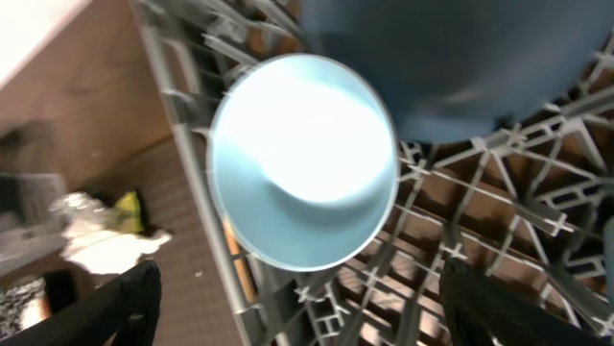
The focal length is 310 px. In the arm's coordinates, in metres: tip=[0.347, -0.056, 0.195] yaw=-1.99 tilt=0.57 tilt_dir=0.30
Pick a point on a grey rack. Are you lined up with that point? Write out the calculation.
Grey rack: pixel (343, 306)
Going straight down, the gripper lands at: (393, 209)
Error right in the picture ~ -0.043 m
Error up in the picture ~ -0.093 m
Picture right, in the arm's axes = (cos(yaw), sin(yaw)) = (cos(-1.99), sin(-1.99)) = (-0.407, -0.913)
Picture up, in the arm's axes = (-sin(yaw), cos(yaw)) = (0.913, -0.407)
Move = error right * picture right + error up * picture up = -0.043 * (-0.407, -0.913) + (-0.093) * (0.913, -0.407) = (-0.067, 0.077) m
Goal = tip + move = (0.347, -0.056) + (-0.067, 0.077) = (0.280, 0.021) m
Distance to move = sqrt((-0.067)**2 + 0.077**2) = 0.102 m
Lined up (within 0.02 m)? 0.102 >= 0.02, so no
